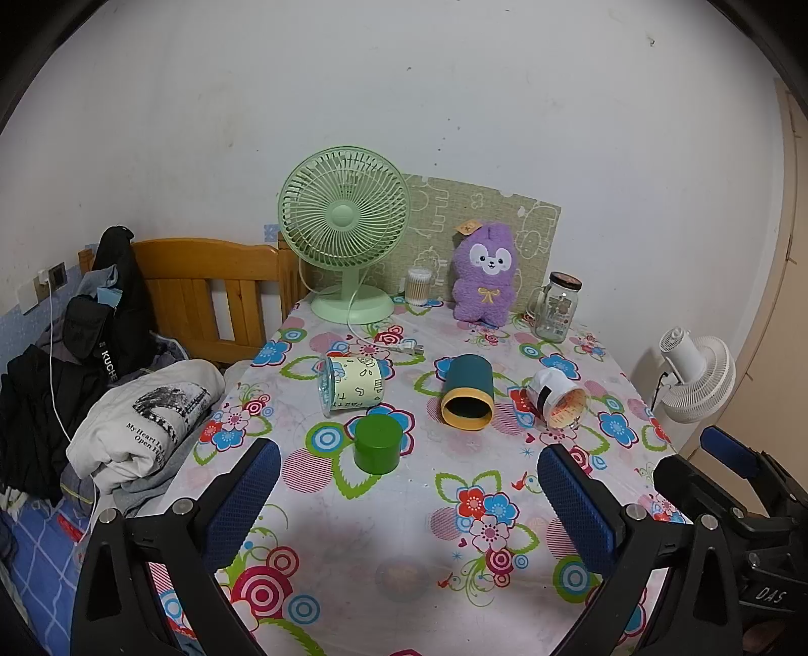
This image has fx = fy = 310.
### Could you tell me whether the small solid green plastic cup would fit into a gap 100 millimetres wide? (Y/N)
Y

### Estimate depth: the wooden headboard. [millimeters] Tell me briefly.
The wooden headboard sits about 667 millimetres away.

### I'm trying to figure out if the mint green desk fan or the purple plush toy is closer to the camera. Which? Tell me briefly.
The mint green desk fan is closer to the camera.

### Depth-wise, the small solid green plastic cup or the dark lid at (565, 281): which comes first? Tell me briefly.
The small solid green plastic cup is closest.

